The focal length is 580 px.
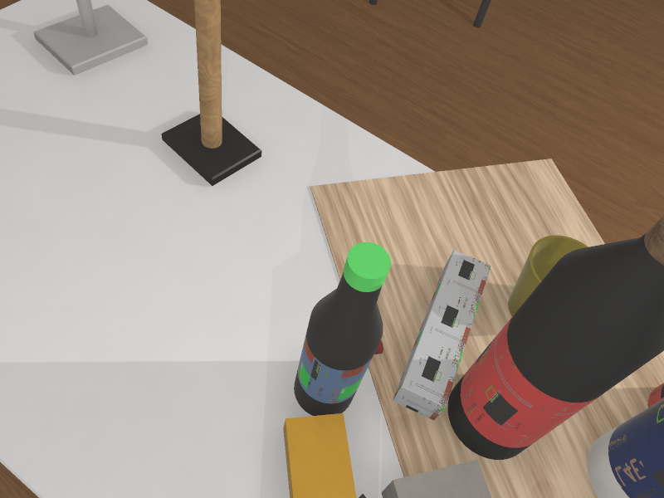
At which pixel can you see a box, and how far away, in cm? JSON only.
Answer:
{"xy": [442, 336], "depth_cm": 58.9}

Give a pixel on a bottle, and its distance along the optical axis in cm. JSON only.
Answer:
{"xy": [343, 334], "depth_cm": 43.9}

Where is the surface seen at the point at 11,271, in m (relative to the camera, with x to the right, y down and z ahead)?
(-0.332, 0.024, 0.606)

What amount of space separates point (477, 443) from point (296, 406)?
175mm

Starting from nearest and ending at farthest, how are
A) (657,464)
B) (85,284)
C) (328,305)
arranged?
(328,305), (657,464), (85,284)

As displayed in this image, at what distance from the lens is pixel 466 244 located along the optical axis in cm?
71.2

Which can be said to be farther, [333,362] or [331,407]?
[331,407]

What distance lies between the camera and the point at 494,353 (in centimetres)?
48.5

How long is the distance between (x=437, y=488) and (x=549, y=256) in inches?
11.29

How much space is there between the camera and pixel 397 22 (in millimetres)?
2024

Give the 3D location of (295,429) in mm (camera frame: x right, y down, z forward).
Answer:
(-33, 163, 527)

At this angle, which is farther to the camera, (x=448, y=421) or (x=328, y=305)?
(x=448, y=421)

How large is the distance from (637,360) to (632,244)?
77mm

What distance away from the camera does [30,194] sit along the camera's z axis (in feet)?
2.178

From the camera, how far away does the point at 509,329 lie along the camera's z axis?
464 millimetres

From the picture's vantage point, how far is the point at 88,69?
0.791 metres

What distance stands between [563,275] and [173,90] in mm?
594

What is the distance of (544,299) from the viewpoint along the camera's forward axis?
1.336 ft

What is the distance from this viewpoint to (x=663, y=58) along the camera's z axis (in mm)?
2138
